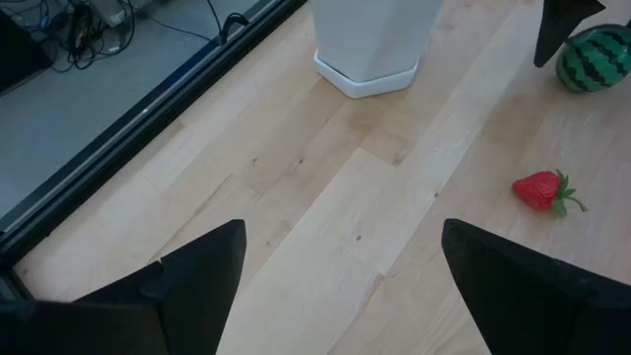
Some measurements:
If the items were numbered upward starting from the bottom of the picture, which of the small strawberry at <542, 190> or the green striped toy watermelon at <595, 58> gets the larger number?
the green striped toy watermelon
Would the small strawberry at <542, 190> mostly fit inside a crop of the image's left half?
no
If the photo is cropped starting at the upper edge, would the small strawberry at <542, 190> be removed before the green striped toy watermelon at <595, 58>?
no
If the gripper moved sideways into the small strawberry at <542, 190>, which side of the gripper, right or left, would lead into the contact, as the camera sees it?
right
